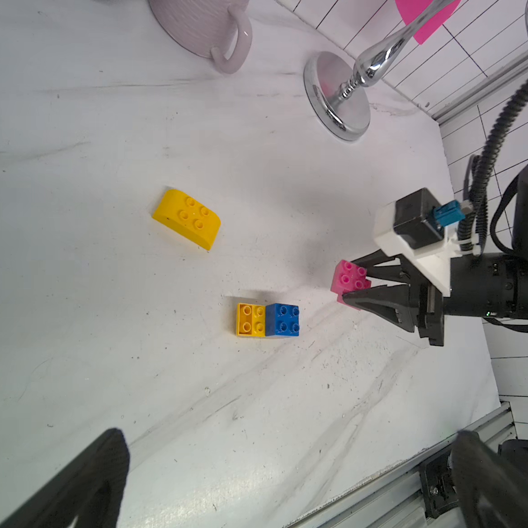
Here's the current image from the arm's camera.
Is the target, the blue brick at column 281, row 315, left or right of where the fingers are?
For the blue brick at column 281, row 315, it's left.
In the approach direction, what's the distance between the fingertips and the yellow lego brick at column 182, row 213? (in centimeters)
Looks like 22.9 cm.
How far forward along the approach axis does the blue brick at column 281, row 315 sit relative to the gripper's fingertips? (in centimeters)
Around 20.5 cm forward.
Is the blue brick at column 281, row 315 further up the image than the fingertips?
Yes.
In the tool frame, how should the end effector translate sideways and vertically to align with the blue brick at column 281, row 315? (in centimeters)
Aligning the claw with the blue brick at column 281, row 315 in the gripper's frame takes 1.0 cm left and 9.5 cm down.
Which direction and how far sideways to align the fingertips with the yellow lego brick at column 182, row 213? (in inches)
4.2 in left to line up with the yellow lego brick at column 182, row 213.
